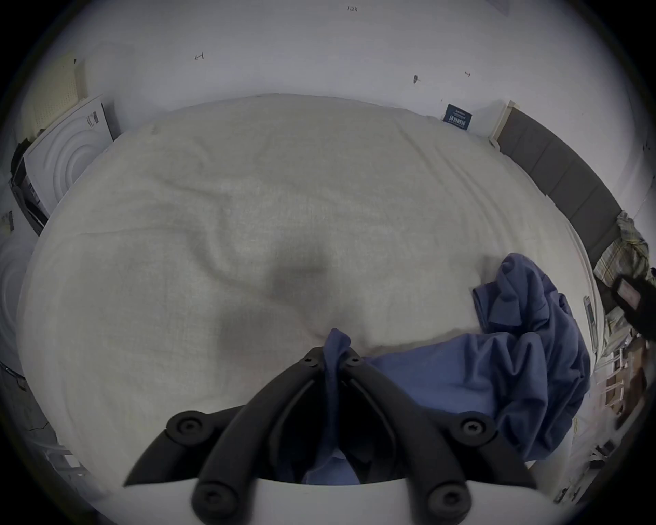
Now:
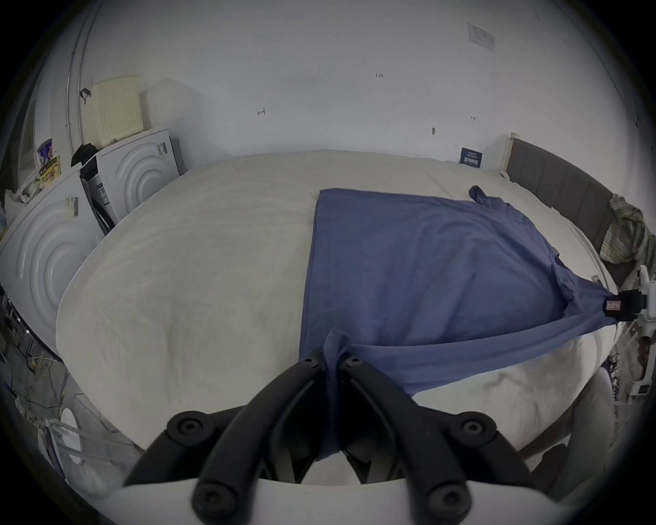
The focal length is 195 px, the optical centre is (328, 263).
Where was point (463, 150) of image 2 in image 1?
[450, 107]
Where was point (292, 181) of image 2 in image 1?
[192, 144]
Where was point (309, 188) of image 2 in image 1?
[203, 154]
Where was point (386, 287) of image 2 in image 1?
hidden
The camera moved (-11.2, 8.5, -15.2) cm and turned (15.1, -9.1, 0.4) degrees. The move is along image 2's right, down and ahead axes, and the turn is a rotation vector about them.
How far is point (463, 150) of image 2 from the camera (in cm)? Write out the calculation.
Match in image 1: (450, 107)
Lens distortion: too large to triangulate
Estimated depth ≈ 88.6 cm
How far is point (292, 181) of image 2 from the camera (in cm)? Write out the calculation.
Match in image 1: (192, 144)
Lens distortion: too large to triangulate
Estimated depth ≈ 50.8 cm
